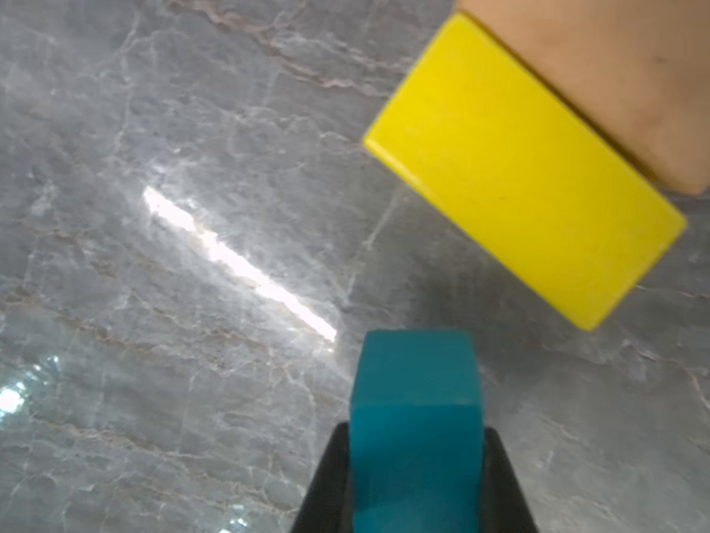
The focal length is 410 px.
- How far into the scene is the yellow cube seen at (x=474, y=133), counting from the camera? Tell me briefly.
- About 8.1 cm.
